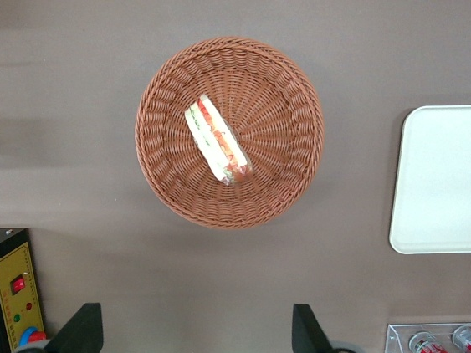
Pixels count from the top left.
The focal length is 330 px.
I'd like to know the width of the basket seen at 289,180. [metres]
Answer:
0.293 m
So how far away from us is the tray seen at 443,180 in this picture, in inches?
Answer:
22.6 in
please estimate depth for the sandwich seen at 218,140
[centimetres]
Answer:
46.3 cm
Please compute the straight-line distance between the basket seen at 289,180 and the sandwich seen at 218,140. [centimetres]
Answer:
15.1 cm
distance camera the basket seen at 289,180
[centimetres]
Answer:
54.5 cm
